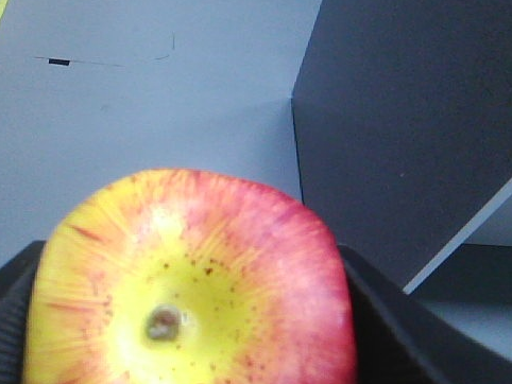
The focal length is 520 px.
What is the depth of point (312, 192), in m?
1.28
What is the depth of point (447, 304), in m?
1.23
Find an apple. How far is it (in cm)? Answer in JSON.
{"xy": [189, 299], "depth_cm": 10.4}
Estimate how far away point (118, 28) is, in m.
1.74
